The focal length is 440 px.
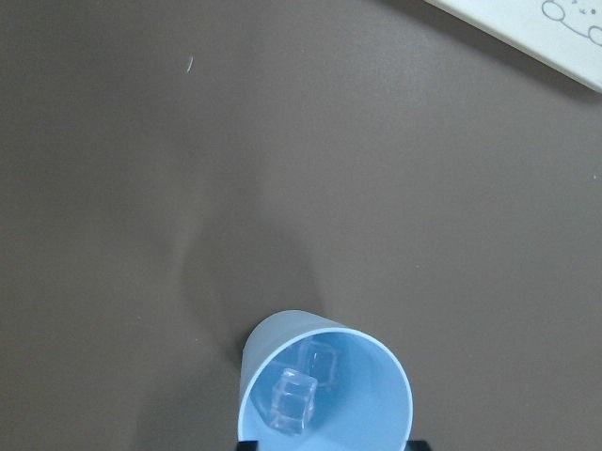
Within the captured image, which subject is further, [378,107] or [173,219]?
[378,107]

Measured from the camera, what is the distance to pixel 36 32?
0.739 feet

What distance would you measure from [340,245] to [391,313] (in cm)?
5.6

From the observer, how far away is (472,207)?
0.950 feet

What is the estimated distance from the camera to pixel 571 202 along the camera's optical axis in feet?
1.010

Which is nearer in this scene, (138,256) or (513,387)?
(138,256)

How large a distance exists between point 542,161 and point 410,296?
133 mm

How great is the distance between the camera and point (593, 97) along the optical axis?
30.9 cm

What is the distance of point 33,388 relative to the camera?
0.231m

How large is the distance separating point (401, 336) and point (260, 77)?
182 mm

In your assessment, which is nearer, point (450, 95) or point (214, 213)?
point (214, 213)

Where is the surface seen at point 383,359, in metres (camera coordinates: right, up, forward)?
(0.040, -0.064, 0.213)

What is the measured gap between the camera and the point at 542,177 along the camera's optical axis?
0.301 m

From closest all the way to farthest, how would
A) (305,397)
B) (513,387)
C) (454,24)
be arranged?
(305,397)
(454,24)
(513,387)

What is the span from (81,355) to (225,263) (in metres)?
0.091

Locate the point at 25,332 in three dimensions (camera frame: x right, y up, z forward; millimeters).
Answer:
(-145, -55, 229)

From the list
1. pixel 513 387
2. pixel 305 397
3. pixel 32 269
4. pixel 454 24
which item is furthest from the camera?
pixel 513 387

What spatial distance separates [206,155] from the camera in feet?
0.814

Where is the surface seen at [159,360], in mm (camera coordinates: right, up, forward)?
(-80, -74, 246)

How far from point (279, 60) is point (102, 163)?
0.379ft

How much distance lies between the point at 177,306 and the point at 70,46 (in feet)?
0.494

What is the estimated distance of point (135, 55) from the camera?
23.7 centimetres

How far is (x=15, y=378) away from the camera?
0.751ft
